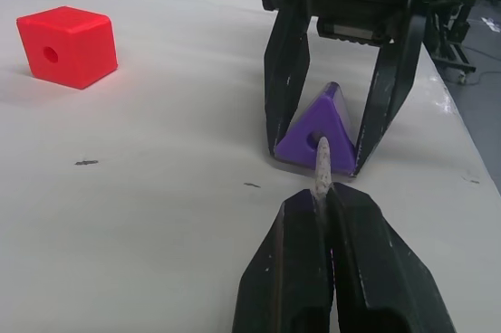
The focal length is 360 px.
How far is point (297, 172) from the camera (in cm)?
14.5
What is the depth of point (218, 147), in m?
0.151
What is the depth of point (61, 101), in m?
0.164
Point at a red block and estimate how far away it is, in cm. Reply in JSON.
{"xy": [67, 41], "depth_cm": 15.8}
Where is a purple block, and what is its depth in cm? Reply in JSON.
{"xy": [324, 118], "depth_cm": 13.5}
